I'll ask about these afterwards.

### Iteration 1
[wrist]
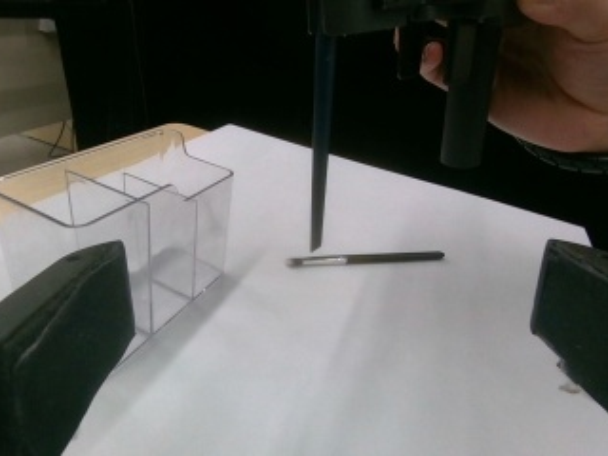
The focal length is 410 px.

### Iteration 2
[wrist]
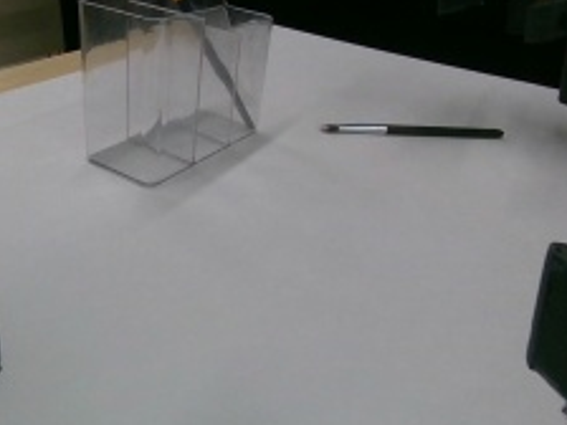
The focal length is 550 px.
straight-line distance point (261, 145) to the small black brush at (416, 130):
134 mm
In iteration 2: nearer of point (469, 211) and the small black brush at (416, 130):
point (469, 211)
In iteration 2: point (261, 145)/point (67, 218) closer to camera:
point (67, 218)
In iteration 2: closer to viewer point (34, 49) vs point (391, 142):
point (391, 142)
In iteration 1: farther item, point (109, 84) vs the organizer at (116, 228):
point (109, 84)
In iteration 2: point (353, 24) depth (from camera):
937 mm
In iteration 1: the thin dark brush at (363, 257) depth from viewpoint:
362 mm
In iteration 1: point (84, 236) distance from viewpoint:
172 mm
